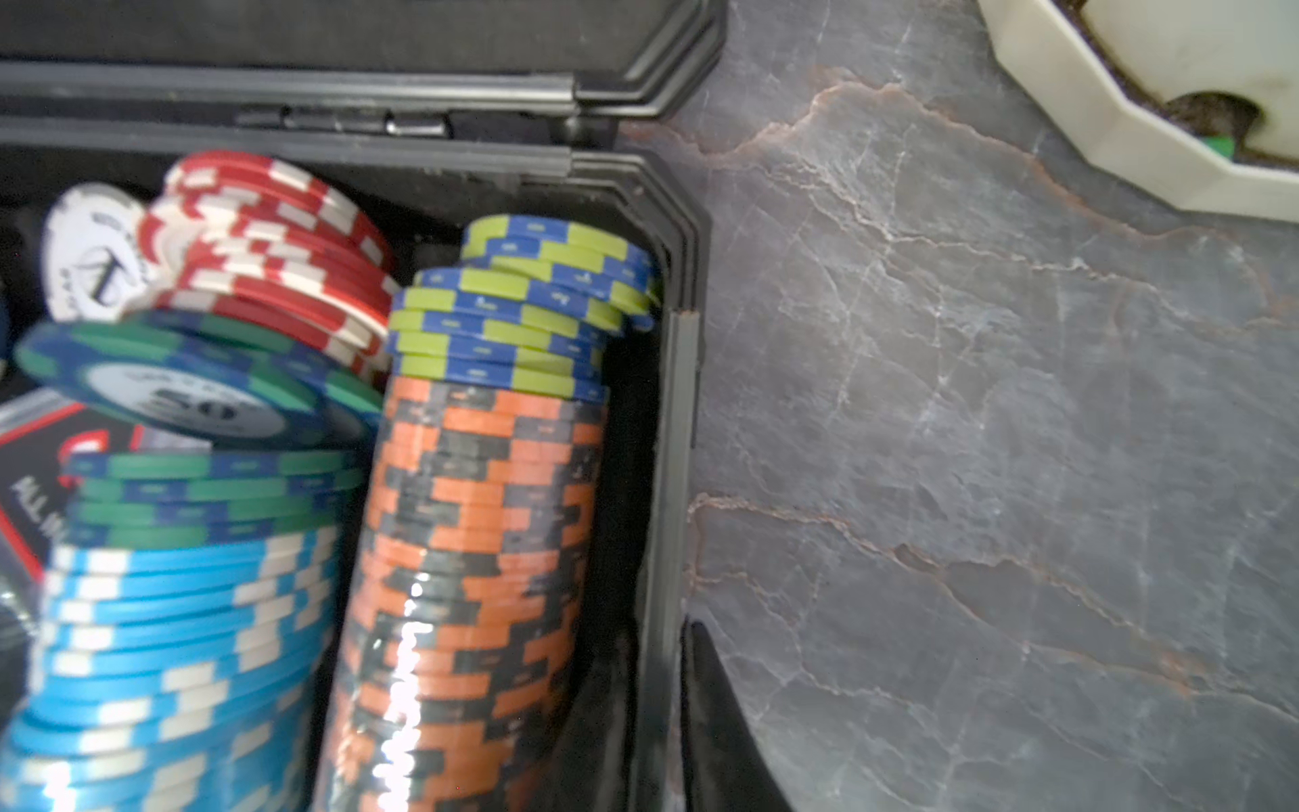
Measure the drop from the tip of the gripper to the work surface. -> The tips are 0.021 metres up.
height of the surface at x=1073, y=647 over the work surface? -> It's 0.000 metres up.
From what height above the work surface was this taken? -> It's 0.121 metres up.
